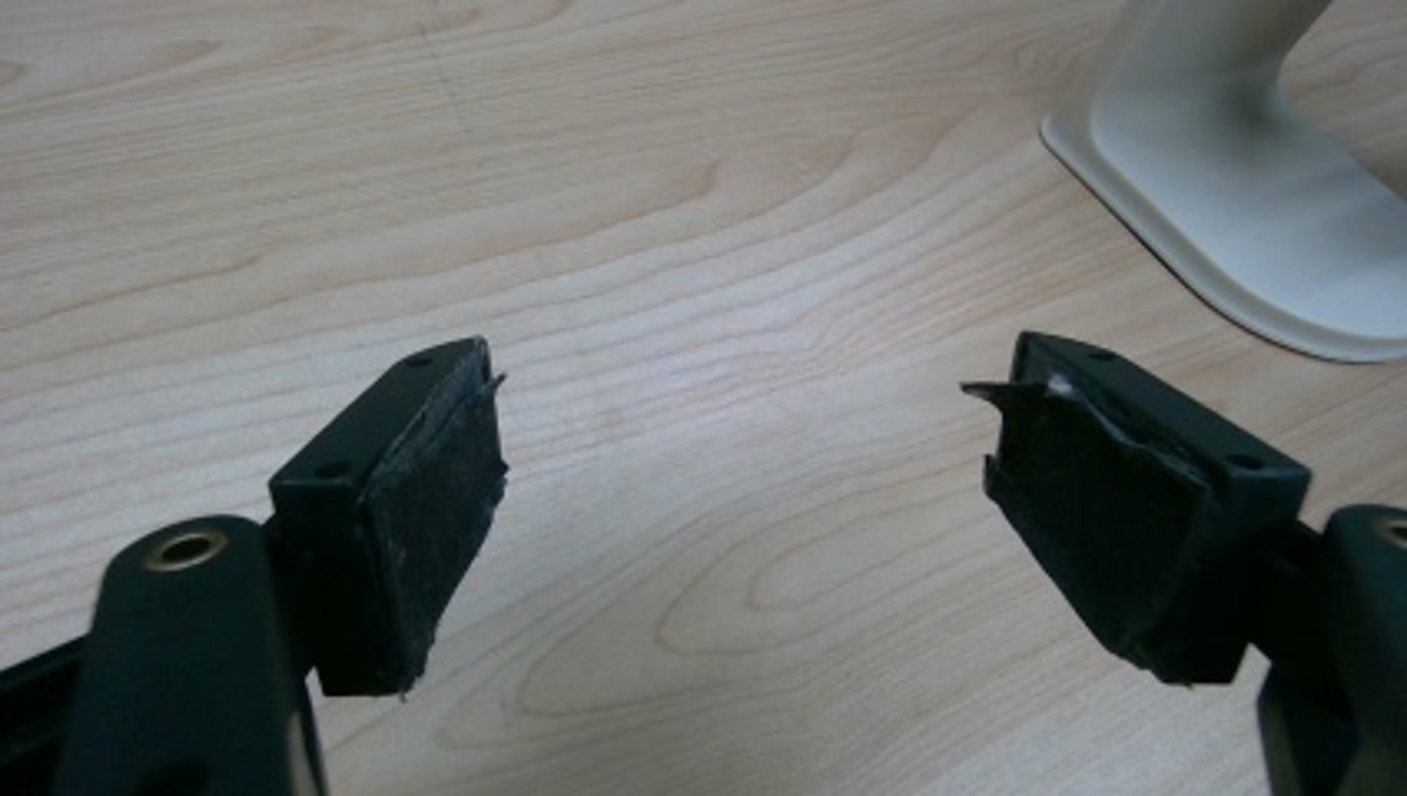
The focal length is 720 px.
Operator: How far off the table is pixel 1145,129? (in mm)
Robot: 15 mm
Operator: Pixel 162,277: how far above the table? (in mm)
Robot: 0 mm
